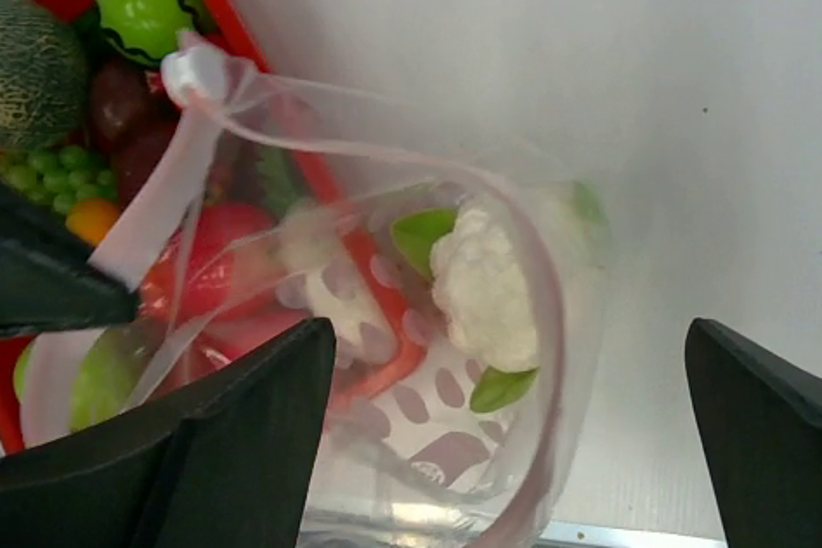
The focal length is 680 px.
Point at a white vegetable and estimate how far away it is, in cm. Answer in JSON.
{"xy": [479, 290], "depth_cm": 40.9}
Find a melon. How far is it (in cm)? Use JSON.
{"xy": [19, 65], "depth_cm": 44.4}
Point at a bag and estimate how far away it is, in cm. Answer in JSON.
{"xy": [297, 200], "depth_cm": 45.5}
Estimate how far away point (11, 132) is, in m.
0.460
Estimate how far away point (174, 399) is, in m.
0.099
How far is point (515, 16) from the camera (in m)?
0.490
